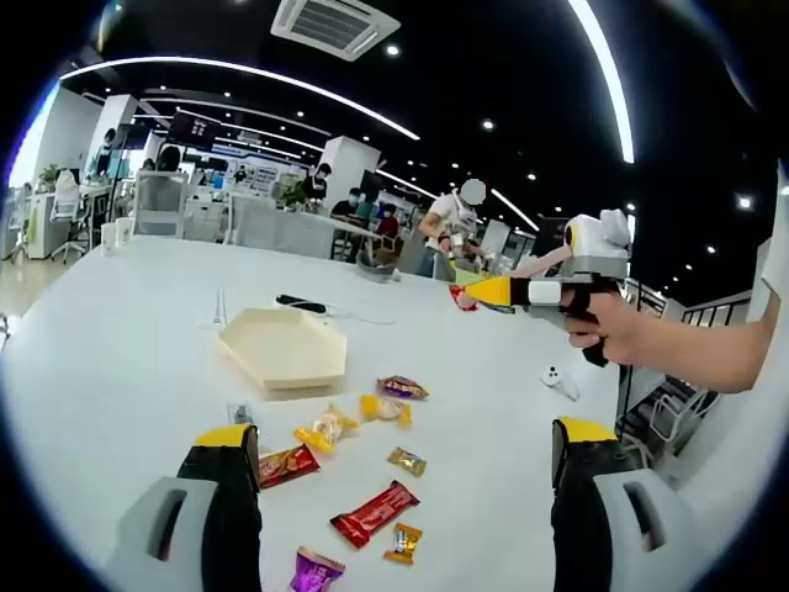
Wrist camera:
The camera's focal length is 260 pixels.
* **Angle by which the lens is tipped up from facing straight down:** 74 degrees
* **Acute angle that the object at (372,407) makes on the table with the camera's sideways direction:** 1 degree
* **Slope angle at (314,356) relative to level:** 3 degrees
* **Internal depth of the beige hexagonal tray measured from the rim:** 27mm
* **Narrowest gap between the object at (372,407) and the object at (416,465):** 55mm
